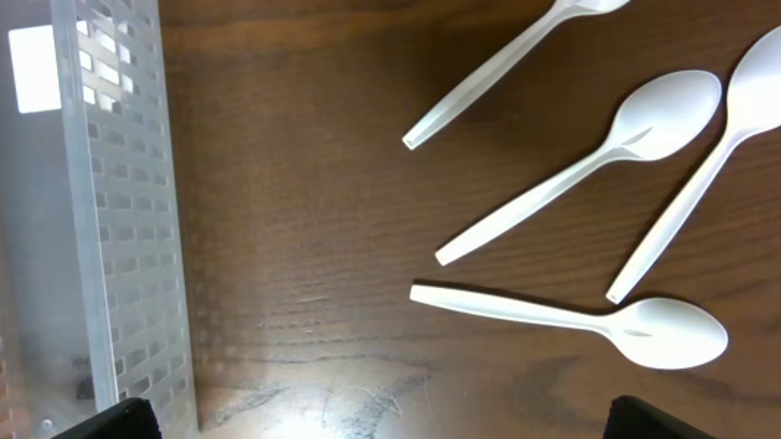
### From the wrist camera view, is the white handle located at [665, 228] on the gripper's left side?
No

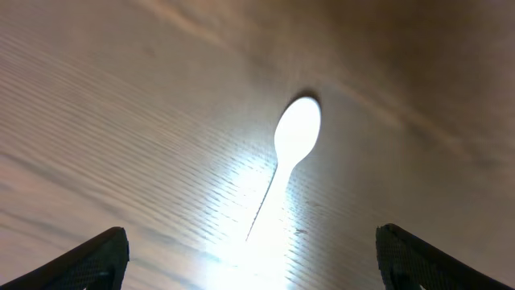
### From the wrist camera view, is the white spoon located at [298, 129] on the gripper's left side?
No

